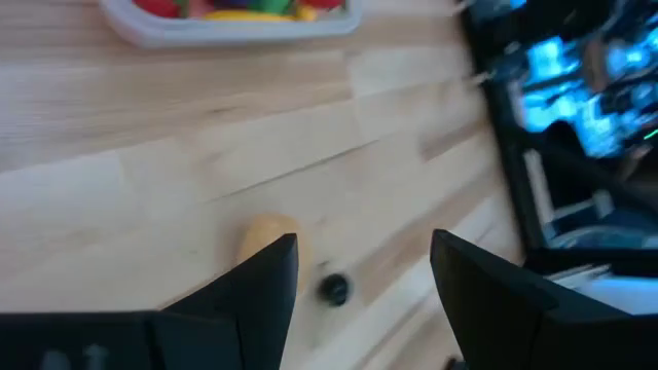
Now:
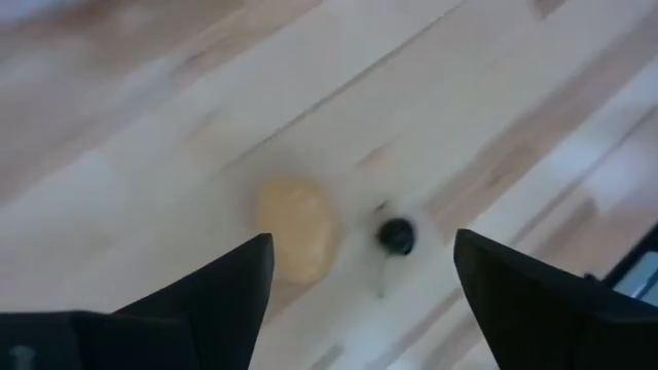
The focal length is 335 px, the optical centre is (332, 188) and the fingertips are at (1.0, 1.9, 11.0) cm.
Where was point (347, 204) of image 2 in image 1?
[302, 255]
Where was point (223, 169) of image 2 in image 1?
[214, 200]
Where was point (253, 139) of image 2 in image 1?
[242, 183]
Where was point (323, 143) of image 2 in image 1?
[292, 201]
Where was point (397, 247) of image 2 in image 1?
[335, 297]
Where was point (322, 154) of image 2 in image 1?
[290, 210]
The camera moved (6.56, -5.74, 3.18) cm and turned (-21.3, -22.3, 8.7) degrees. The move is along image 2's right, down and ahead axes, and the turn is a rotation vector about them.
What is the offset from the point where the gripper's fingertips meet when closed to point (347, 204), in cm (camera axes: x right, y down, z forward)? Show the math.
In image 1: (302, 255)
Lens distortion: small
Corrected for the turn = (302, 255) rotated by (21.3, 22.3, -8.7) degrees = (438, 121)
Disparity in x = 438 − 347 = 91 px
Pixels from centre = 438 − 332 = 106 px
Depth = (focal length × move right − pixels from centre × move ahead) / disparity = (335 × 6.56 − 106 × 3.18) / 91 = (2197.6 − 337.08) / 91 = 1860.52 / 91 = 20.4 cm
Right of the camera = (x − centre x) × depth / focal length = (347 − 332) × 20.4 / 335 = 0.9 cm
Down from the camera = (y − centre y) × depth / focal length = (204 − 188) × 20.4 / 335 = 1.0 cm
From the fingertips = (right, down, depth) − fingertips = (0.9, 1.0, 20.4) − (1.0, 1.9, 11.0) = (-0.1, -0.9, 9.4) cm
Between the fingers? no
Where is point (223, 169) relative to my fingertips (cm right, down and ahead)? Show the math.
In image 1: (214, 200)
Lens distortion: small
Corrected for the turn = (214, 200) rotated by (21.3, 22.3, -8.7) degrees = (341, 81)
Disparity in x = 341 − 223 = 118 px
Pixels from centre = 341 − 332 = 9 px
Depth = (focal length × move right − pixels from centre × move ahead) / disparity = (335 × 6.56 − 9 × 3.18) / 118 = (2197.6 − 28.62) / 118 = 2168.98 / 118 = 18.4 cm
Right of the camera = (x − centre x) × depth / focal length = (223 − 332) × 18.4 / 335 = -6.0 cm
Down from the camera = (y − centre y) × depth / focal length = (169 − 188) × 18.4 / 335 = -1.0 cm
From the fingertips = (right, down, depth) − fingertips = (-6.0, -1.0, 18.4) − (1.0, 1.9, 11.0) = (-7.0, -2.9, 7.4) cm
Between the fingers? no
